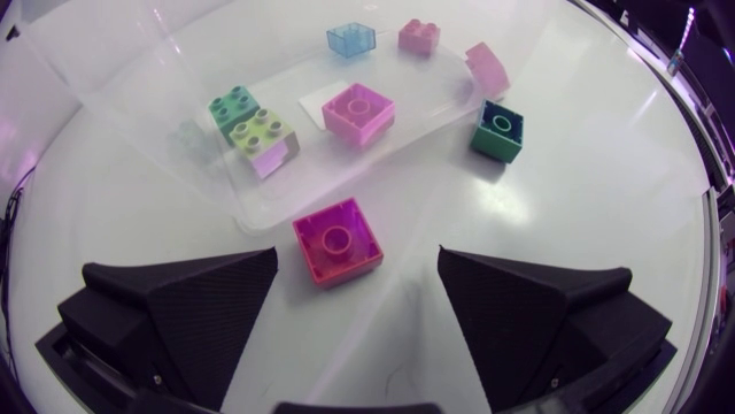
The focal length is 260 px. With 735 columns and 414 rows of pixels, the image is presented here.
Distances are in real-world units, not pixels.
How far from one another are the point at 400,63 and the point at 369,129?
0.10 metres

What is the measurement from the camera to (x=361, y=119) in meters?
0.15

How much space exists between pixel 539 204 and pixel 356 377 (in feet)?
0.48

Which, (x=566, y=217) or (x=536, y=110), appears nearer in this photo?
(x=566, y=217)

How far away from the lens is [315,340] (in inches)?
4.28

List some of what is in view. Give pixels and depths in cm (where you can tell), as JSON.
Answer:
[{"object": "dark green brick", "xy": [500, 129], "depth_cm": 14.3}, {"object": "pink brick", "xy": [357, 110], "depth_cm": 14.9}, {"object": "clear container", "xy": [151, 105]}, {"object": "magenta brick", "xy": [335, 240], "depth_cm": 11.7}]

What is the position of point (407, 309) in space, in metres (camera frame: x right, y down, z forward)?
(0.024, 0.059, 0.115)

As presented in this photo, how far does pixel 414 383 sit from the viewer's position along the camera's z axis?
0.315 ft

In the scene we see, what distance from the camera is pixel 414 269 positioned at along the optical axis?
0.12 m

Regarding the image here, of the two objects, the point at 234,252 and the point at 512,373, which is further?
the point at 234,252

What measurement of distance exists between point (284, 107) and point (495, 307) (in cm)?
18.2

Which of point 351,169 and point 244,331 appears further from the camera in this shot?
point 351,169

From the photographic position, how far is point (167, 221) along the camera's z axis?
14.2 cm

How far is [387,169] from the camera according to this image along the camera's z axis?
0.15 m

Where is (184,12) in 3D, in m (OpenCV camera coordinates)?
(-0.316, -0.321, 0.316)

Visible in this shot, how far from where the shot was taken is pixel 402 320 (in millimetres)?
112

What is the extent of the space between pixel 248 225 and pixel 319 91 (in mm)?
116

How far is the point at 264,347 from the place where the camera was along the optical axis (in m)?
0.11
